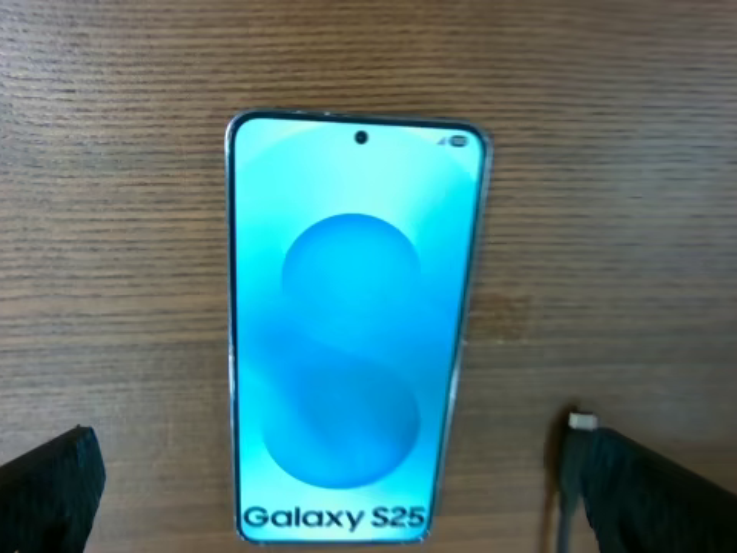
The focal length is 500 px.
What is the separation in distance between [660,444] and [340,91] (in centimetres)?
17.3

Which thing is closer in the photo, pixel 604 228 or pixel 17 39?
pixel 17 39

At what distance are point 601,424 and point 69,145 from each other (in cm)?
19.5

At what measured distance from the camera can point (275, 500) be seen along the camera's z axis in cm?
16.7

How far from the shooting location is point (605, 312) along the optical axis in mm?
168

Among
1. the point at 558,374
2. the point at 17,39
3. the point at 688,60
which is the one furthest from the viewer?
the point at 558,374

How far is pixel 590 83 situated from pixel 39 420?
7.80 inches

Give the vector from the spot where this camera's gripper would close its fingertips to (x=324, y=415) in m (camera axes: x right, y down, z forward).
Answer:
(-0.009, 0.010, 0.063)

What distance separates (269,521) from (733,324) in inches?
6.89

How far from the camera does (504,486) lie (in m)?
0.188

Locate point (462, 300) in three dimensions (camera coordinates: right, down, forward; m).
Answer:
(0.028, 0.007, 0.151)

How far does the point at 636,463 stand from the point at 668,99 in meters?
0.116

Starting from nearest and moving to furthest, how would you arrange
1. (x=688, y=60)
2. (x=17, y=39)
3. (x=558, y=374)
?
(x=17, y=39)
(x=688, y=60)
(x=558, y=374)

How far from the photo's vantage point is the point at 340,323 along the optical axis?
0.148 m

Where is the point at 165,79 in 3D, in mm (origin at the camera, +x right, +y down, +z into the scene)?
(-54, -52, 129)

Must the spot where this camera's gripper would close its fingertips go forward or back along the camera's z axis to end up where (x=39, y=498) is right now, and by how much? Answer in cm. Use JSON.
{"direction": "back", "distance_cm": 2.1}

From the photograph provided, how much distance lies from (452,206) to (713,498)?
91mm

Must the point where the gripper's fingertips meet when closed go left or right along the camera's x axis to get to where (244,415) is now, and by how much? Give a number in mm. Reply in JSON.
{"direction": "left", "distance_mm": 34}

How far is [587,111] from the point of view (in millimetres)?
146

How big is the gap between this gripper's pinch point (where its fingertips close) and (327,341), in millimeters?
57

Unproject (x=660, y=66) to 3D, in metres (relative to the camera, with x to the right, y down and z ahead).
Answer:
(0.084, -0.060, 0.145)

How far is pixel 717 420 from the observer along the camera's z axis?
0.623ft

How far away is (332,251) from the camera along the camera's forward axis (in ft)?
0.462

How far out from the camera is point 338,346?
0.494ft

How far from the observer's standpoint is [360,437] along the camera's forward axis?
0.162 m

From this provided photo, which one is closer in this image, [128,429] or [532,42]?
[532,42]

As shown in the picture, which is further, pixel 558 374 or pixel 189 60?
pixel 558 374
